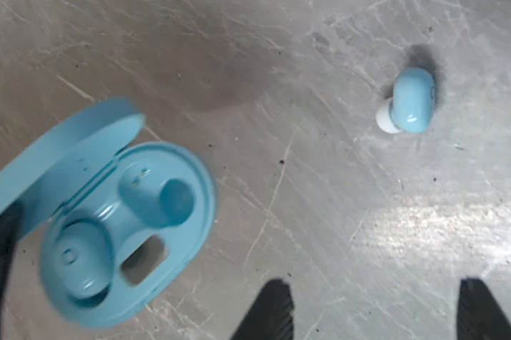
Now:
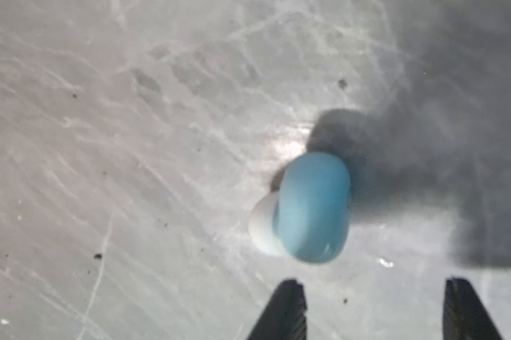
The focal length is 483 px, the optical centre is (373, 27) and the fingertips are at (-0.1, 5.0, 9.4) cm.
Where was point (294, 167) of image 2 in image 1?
[403, 78]
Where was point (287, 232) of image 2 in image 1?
[395, 118]
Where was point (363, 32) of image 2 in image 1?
out of view
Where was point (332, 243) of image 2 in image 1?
[421, 121]
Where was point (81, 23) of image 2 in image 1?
[288, 8]
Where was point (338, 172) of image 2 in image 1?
[428, 80]
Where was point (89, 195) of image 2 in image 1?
[281, 118]
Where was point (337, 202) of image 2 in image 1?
[424, 96]
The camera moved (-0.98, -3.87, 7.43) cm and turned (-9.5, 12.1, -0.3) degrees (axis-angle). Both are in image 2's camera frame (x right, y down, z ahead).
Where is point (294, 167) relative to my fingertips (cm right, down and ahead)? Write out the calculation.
Match in image 1: (403, 78)
Lens distortion: small
With the camera's turn undone = (403, 78) rotated by (9.5, -12.1, 0.3) degrees = (300, -3)
Parallax in y = -3 - 167 = -170 px
Pixels from centre = -3 - 27 = -30 px
Depth = (focal length · move down - pixels from centre · move ahead) / parallax = (483 · (-3.87) - (-30) · 7.43) / (-170) = (-1869.21 - (-222.9)) / (-170) = -1646.31 / (-170) = 9.7 cm
Right of the camera ≈ -1.6 cm
Down from the camera ≈ 2.6 cm
From the fingertips = (right, down, depth) - fingertips = (-1.6, 2.6, 9.7) - (-0.1, 5.0, 9.4) = (-1.5, -2.4, 0.3) cm
Between the fingers? no
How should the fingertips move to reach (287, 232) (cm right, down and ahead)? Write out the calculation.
Match in image 1: (395, 118)
Lens distortion: small
With the camera's turn undone = (395, 118) rotated by (9.5, -12.1, 0.3) degrees = (292, 37)
Parallax in y = 37 - 232 = -195 px
Pixels from centre = 37 - 27 = 10 px
Depth = (focal length · move down - pixels from centre · move ahead) / parallax = (483 · (-3.87) - 10 · 7.43) / (-195) = (-1869.21 - 74.3) / (-195) = -1943.51 / (-195) = 10.0 cm
Right of the camera ≈ -1.8 cm
Down from the camera ≈ 4.0 cm
From the fingertips = (right, down, depth) - fingertips = (-1.8, 4.0, 10.0) - (-0.1, 5.0, 9.4) = (-1.7, -1.0, 0.6) cm
Between the fingers? maybe
